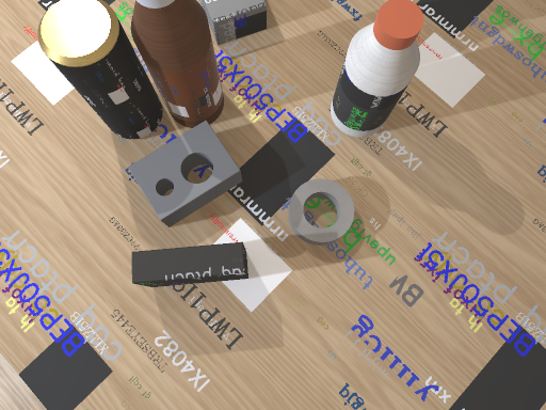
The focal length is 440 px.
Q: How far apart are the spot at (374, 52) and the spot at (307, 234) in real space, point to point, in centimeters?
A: 15.2
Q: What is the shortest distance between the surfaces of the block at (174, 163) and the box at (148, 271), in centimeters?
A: 2.8
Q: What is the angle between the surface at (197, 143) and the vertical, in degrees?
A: 90
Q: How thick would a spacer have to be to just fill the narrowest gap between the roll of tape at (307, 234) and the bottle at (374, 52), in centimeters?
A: 5.4
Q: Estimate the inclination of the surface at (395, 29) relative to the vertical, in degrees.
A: 90
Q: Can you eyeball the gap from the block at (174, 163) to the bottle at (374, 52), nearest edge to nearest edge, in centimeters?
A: 10.3
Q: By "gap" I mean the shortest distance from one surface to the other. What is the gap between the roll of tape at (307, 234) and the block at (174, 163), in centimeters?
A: 4.8
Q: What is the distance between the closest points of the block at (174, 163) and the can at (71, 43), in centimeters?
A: 2.9
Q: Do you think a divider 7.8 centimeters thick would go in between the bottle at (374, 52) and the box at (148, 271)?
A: yes
